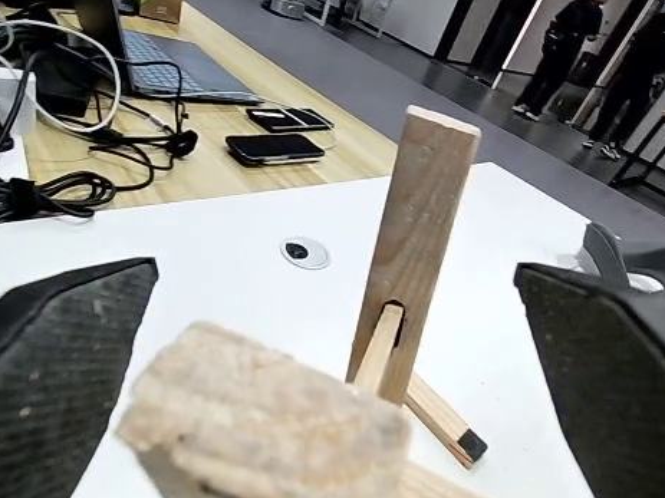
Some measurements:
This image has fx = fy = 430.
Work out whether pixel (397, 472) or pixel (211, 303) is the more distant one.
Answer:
pixel (211, 303)
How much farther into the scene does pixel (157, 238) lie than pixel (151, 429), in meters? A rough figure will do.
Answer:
0.35 m
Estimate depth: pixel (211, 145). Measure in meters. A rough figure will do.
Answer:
0.65 m
